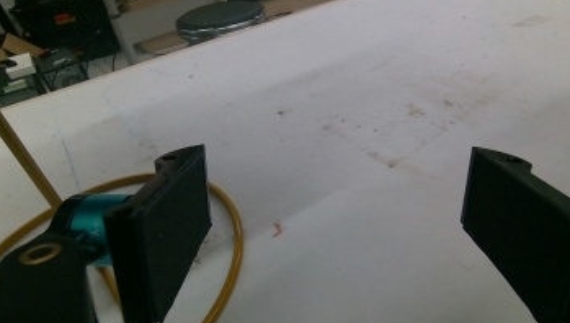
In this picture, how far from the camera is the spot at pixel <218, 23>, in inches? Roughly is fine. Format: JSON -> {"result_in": 46}
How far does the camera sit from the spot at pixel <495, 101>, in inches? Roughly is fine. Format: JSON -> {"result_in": 12}
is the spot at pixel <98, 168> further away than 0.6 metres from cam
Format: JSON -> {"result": false}
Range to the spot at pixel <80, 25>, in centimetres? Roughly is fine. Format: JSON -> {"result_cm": 248}
